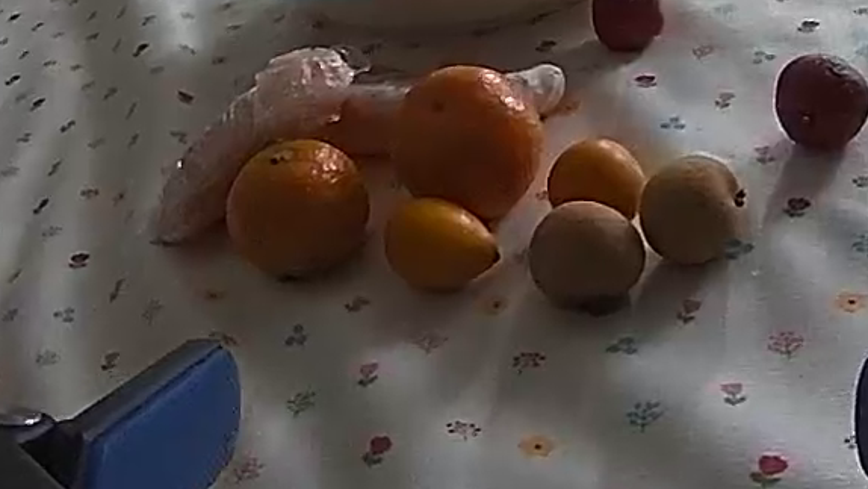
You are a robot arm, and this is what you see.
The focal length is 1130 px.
(1) Of the orange near <297, 205> and the small tan round fruit near <582, 252>, which object has the smaller physical size?
Solution: the small tan round fruit
(2) What horizontal direction, left or right, takes the small tan round fruit near <582, 252> to the orange near <297, 205> in this picture?
Solution: left
